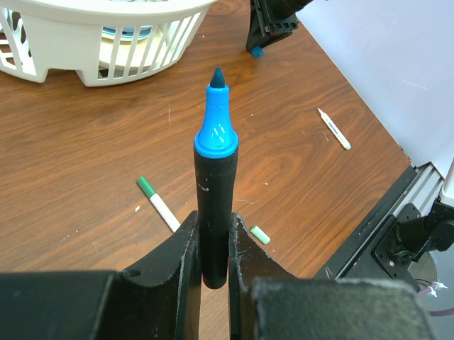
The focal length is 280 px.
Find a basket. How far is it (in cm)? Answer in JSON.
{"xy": [114, 42], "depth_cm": 32.7}
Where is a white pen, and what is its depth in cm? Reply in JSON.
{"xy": [325, 117], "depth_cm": 61.3}
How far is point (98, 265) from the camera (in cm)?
31.2
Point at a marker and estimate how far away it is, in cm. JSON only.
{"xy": [216, 141], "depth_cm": 9.4}
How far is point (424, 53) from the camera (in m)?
0.639
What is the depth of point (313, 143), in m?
0.564
